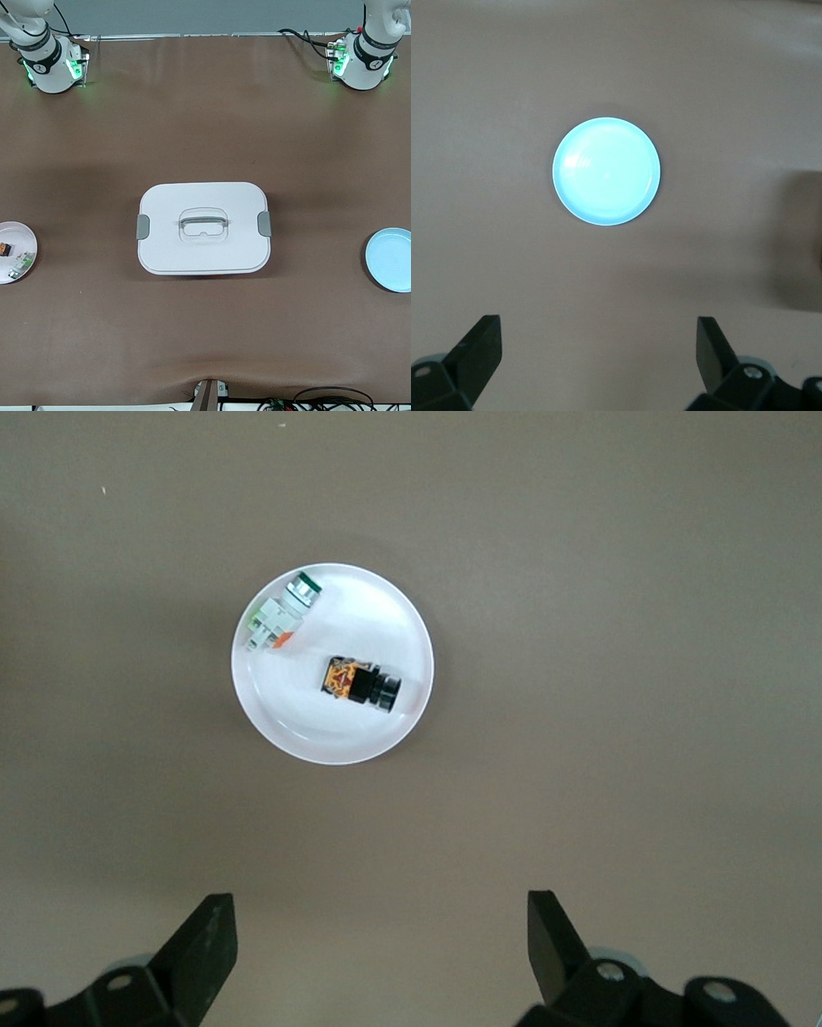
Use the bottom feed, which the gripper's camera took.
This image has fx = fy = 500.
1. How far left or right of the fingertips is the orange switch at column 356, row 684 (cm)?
Left by 3.8 centimetres
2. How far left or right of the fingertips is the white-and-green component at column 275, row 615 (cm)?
Left by 10.5 centimetres
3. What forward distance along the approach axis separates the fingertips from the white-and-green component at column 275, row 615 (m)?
0.277 metres
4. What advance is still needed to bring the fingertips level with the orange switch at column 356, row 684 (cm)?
28.7 centimetres
